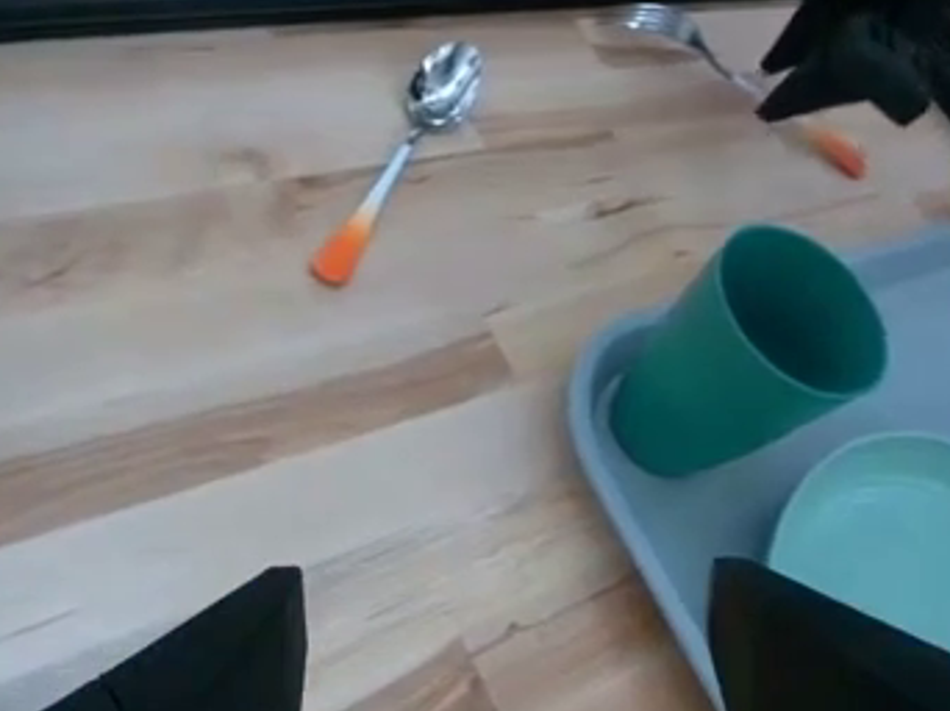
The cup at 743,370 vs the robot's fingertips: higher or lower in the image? In the image, the cup at 743,370 appears higher than the robot's fingertips.
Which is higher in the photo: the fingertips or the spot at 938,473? The spot at 938,473 is higher in the photo.
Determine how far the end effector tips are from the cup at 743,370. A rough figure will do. The fingertips are 24 centimetres from the cup at 743,370.
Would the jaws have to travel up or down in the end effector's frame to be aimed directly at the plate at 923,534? To aim directly at the plate at 923,534, the end effector must shift, in its own frame, down.
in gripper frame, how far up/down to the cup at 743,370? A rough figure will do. The TCP, moving up or down in the tool frame to center on the cup at 743,370, needs to go 3 centimetres down.
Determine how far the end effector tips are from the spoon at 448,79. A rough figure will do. The fingertips are 41 centimetres from the spoon at 448,79.
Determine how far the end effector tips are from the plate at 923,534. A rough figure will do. The fingertips are 41 centimetres from the plate at 923,534.
